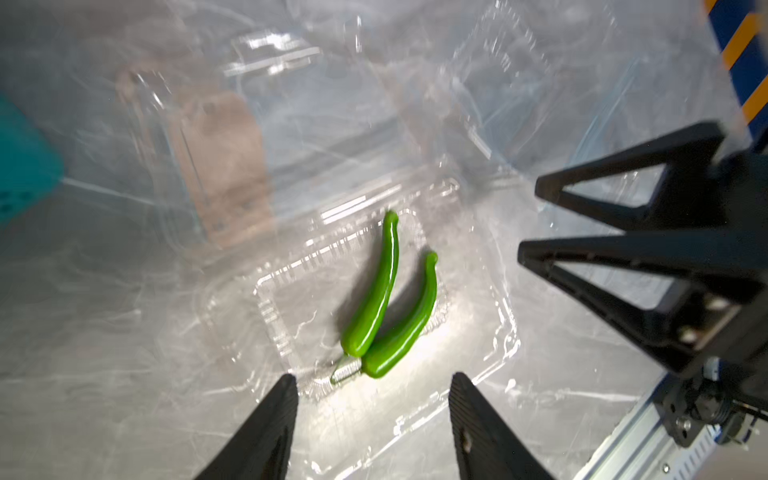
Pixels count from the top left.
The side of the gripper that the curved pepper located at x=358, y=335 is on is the left.
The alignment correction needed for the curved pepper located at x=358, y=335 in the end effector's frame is 1.3cm left and 5.8cm down.
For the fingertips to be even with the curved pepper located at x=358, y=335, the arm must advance 7.9cm.
